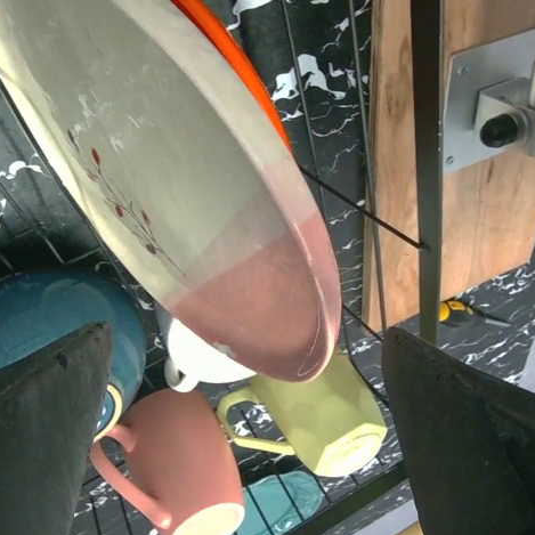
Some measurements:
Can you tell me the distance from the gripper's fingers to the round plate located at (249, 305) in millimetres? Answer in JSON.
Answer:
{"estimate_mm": 48}
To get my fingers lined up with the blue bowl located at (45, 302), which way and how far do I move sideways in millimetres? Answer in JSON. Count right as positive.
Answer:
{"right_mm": -114}
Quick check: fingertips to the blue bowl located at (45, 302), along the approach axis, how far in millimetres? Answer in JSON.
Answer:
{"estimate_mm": 84}
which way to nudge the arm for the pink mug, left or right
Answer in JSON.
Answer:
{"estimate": "left"}
